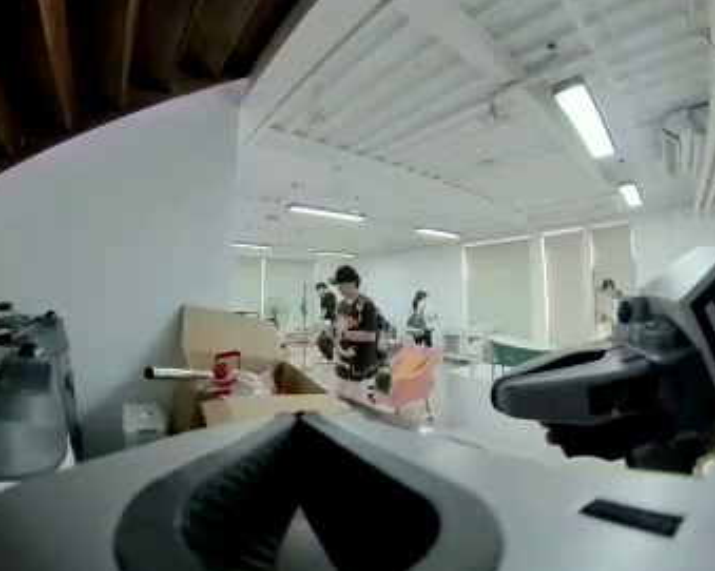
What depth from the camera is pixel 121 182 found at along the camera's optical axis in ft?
3.96

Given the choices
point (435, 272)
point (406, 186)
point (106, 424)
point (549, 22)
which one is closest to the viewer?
point (106, 424)

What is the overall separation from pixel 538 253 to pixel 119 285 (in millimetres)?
6494

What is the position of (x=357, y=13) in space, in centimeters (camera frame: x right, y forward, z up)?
(5.0, 109.4, 114.4)

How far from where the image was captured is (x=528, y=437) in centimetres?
304.6

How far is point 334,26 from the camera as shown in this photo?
1153 mm

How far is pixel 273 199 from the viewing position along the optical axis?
13.877 feet

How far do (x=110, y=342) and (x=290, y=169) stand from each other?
2622 millimetres

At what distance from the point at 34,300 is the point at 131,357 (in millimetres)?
531

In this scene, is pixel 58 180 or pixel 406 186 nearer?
pixel 58 180

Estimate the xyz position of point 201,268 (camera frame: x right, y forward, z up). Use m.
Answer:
(-0.823, 1.552, 0.083)

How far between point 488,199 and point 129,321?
183.22 inches

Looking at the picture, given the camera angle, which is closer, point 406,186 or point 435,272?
point 406,186

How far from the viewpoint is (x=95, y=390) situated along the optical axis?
1155mm

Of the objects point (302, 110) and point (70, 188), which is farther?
point (302, 110)

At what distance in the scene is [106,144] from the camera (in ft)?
3.70

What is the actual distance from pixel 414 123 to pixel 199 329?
2.27m

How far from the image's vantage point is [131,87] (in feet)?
3.69

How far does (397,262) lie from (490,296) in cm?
196.9

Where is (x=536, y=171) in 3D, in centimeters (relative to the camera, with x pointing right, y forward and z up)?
(214.8, 350.6, 128.8)

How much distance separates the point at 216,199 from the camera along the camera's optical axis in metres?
1.59

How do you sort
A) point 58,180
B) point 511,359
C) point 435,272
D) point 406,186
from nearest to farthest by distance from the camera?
point 58,180 < point 406,186 < point 511,359 < point 435,272

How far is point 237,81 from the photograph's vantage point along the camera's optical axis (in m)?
1.60
